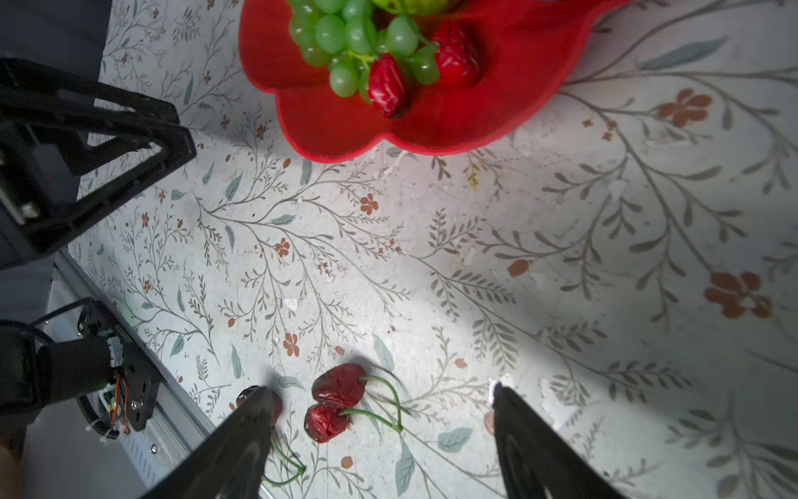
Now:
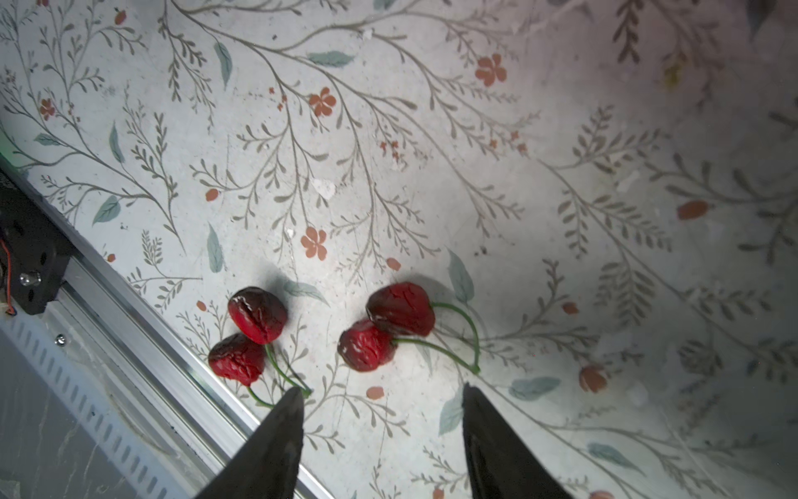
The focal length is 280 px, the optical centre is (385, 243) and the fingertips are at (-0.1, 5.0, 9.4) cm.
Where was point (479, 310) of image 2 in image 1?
[401, 377]
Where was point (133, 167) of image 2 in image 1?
[189, 313]
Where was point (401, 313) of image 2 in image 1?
[333, 390]
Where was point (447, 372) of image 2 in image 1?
[391, 435]
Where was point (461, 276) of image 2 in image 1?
[383, 351]
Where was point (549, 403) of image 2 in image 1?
[470, 453]
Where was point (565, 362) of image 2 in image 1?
[471, 411]
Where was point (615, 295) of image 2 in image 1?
[488, 346]
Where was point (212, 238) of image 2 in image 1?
[233, 353]
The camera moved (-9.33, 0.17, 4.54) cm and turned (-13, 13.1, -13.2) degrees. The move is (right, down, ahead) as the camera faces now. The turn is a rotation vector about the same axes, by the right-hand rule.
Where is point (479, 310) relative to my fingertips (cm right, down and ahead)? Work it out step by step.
Same point in image 1: (401, 377)
Lens distortion: small
With the camera's turn undone = (401, 377) rotated by (13, -13.1, 13.2) degrees = (315, 301)
Shift in x = 315 - 479 = -164 px
Pixels from centre = 315 - 385 = -70 px
Depth = (focal length · move right - pixels from centre · move ahead) / shift = (280 · (-9.33) - (-70) · 4.54) / (-164) = (-2612.4 - (-317.8)) / (-164) = -2294.6 / (-164) = 14.0 cm
Right of the camera ≈ 4.7 cm
Down from the camera ≈ 3.1 cm
From the fingertips = (right, down, depth) - fingertips = (4.7, 3.1, 14.0) - (-0.1, 5.0, 9.4) = (4.8, -1.9, 4.6) cm
Between the fingers? no
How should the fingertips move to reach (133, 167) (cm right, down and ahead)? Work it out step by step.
Same point in image 1: (189, 313)
Lens distortion: small
With the camera's turn undone = (189, 313) rotated by (13, -13.1, 13.2) degrees = (71, 192)
Shift in x = 71 - 133 = -62 px
Pixels from centre = 71 - 385 = -314 px
Depth = (focal length · move right - pixels from centre · move ahead) / shift = (280 · (-9.33) - (-314) · 4.54) / (-62) = (-2612.4 - (-1425.56)) / (-62) = -1186.84 / (-62) = 19.1 cm
Right of the camera ≈ -17.2 cm
Down from the camera ≈ -4.8 cm
From the fingertips = (right, down, depth) - fingertips = (-17.2, -4.8, 19.1) - (-0.1, 5.0, 9.4) = (-17.1, -9.8, 9.7) cm
Between the fingers? no
